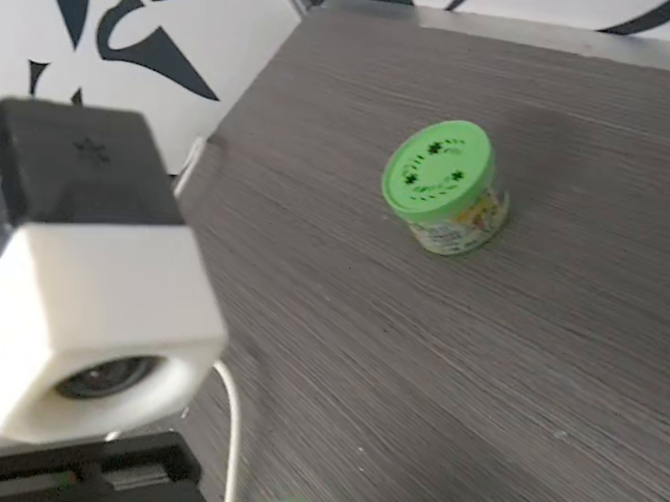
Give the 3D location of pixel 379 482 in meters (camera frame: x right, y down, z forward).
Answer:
(0.025, 0.134, 0.406)

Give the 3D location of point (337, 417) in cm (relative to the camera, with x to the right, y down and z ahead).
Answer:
(-0.1, 10.7, 44.5)

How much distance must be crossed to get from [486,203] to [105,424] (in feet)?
1.21

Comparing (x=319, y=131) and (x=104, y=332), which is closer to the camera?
(x=104, y=332)

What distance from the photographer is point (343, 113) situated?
62.0 centimetres

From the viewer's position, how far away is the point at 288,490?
431 millimetres

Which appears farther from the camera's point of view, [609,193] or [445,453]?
[609,193]

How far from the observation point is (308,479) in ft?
1.40

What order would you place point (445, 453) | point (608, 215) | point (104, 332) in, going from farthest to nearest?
point (608, 215)
point (445, 453)
point (104, 332)

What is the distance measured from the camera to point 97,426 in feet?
0.33

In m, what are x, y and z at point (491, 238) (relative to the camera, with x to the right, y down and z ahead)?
(0.095, -0.005, 0.467)

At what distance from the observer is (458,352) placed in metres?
0.43

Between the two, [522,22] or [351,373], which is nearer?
[351,373]

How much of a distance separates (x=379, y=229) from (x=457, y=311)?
0.328 feet

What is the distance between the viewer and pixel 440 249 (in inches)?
18.42

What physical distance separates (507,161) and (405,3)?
246mm

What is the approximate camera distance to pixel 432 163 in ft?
1.49

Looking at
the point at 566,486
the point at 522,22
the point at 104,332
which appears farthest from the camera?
the point at 522,22

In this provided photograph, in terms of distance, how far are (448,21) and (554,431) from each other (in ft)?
1.21

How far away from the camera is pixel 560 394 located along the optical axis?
392 millimetres

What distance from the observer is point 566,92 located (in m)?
0.51

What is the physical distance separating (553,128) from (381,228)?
0.13 m

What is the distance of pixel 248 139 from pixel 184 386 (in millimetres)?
588
